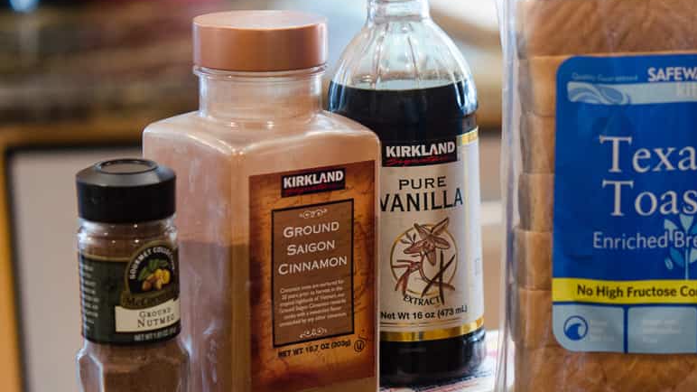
How far is the bread slice located at (547, 136) from me, looking through this camera (centimeters)?
Answer:
91 centimeters
Depth estimate for the nutmeg jar, please. (in centimeters)
Answer:
89 centimeters
How much is the distance from the bread slice located at (547, 136) to the nutmeg jar located at (130, 302) (centimeters)?
Answer:
18 centimeters
Tell me the distance from the viewpoint to the black shaker cap located at (125, 191). (in centimeters)
Answer:
88 centimeters
What distance is the point at (617, 31) from the camera at (centimeters)?
Answer:
90 centimeters
What is the depth value of the point at (411, 378) (centimeters)?
Answer:
100 centimeters
